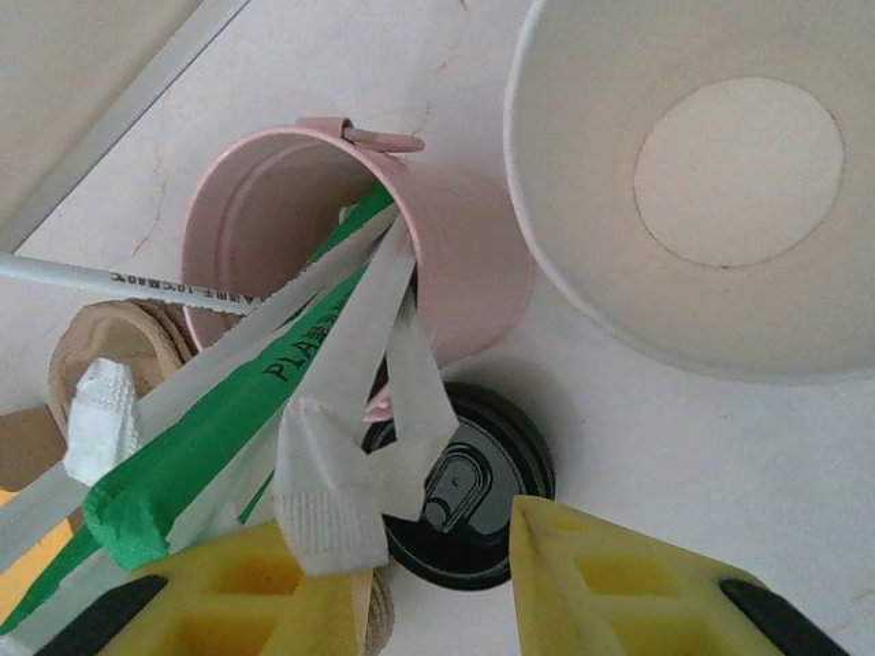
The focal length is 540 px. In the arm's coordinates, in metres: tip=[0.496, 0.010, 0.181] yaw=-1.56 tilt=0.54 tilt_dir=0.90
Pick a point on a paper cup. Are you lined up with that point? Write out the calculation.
Paper cup: pixel (711, 178)
Going straight down, the gripper lands at: (595, 358)
Error right in the image ≈ 0.042 m
Error up in the image ≈ 0.072 m
Image right, in the arm's axes = (cos(yaw), sin(yaw)) = (cos(-1.56), sin(-1.56)) = (0.011, -1.000)
Image up, in the arm's axes = (-sin(yaw), cos(yaw)) = (1.000, 0.011)
Move = error right × image right + error up × image up = 0.042 × (0.011, -1.000) + 0.072 × (1.000, 0.011) = (0.072, -0.041) m
New position = tip + move = (0.496, 0.010) + (0.072, -0.041) = (0.568, -0.031) m
Length of the move = √(0.072² + (-0.041)²) = 0.083 m
Lined up (within 0.02 m)? 0.083 ≥ 0.02, so no
